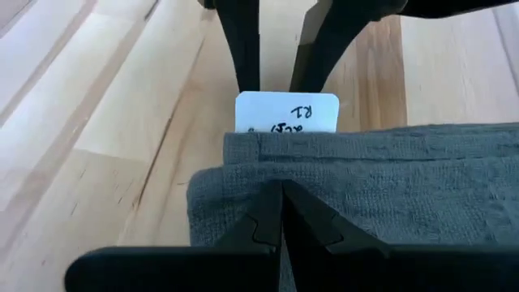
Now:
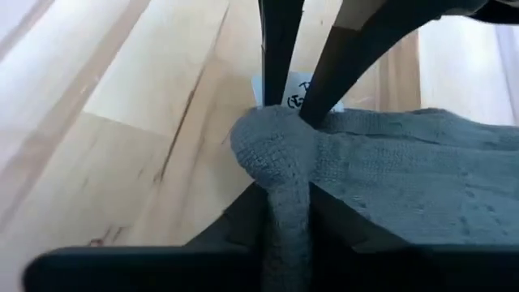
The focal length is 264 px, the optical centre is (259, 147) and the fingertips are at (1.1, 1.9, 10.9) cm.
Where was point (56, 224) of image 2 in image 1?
[47, 249]
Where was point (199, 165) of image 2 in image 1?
[174, 190]
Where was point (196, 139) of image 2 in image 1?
[172, 164]
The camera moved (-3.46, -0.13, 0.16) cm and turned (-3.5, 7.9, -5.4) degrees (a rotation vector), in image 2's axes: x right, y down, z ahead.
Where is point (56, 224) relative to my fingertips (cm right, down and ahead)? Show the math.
Same point in image 1: (47, 249)
Lens distortion: small
Corrected for the turn = (47, 249) rotated by (3.5, -7.9, 5.4) degrees = (-25, 219)
Shift in x = -25 - 56 = -81 px
Pixels from centre = -25 - 259 = -284 px
Depth = (focal length × move right - pixels from centre × move ahead) / shift = (264 × (-3.46) - (-284) × 0.16) / (-81) = (-913.44 - (-45.44)) / (-81) = -868 / (-81) = 10.7 cm
Right of the camera ≈ -8.4 cm
Down from the camera ≈ 3.2 cm
From the fingertips = (right, down, depth) - fingertips = (-8.4, 3.2, 10.7) - (1.1, 1.9, 10.9) = (-9.5, 1.3, -0.2) cm
Is that point where the fingertips would close? no
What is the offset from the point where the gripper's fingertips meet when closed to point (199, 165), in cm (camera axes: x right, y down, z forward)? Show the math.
Same point in image 1: (174, 190)
Lens distortion: small
Corrected for the turn = (174, 190) rotated by (3.5, -7.9, 5.4) degrees = (129, 165)
Shift in x = 129 - 199 = -70 px
Pixels from centre = 129 - 259 = -130 px
Depth = (focal length × move right - pixels from centre × move ahead) / shift = (264 × (-3.46) - (-130) × 0.16) / (-70) = (-913.44 - (-20.8)) / (-70) = -892.64 / (-70) = 12.8 cm
Right of the camera = (x - centre x) × depth / focal length = (199 - 259) × 12.8 / 264 = -2.9 cm
Down from the camera = (y - centre y) × depth / focal length = (165 - 147) × 12.8 / 264 = 0.9 cm
From the fingertips = (right, down, depth) - fingertips = (-2.9, 0.9, 12.8) - (1.1, 1.9, 10.9) = (-4.0, -1.0, 1.9) cm
Is that point where the fingertips would close? no
